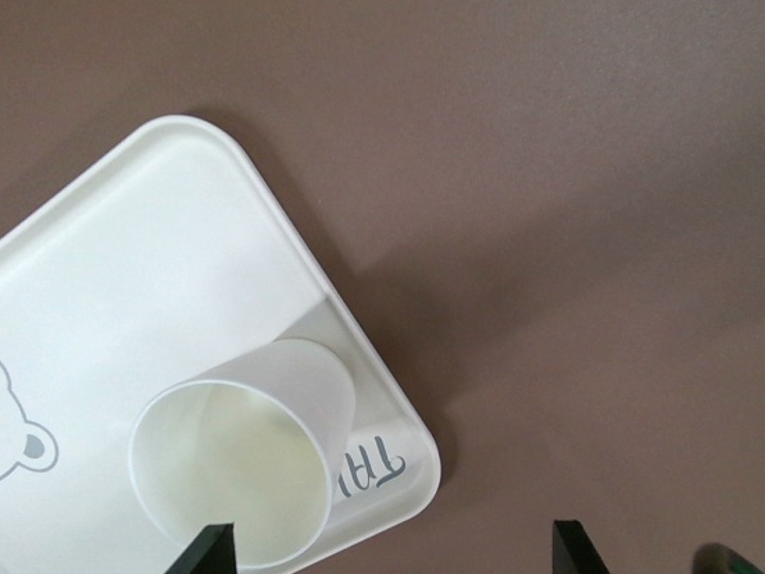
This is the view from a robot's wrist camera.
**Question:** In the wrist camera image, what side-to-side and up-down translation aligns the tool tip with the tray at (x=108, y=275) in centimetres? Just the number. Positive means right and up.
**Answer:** -14.7, 7.7

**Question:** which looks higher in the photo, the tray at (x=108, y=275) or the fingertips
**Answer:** The tray at (x=108, y=275)

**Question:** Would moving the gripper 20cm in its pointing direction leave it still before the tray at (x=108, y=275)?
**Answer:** No

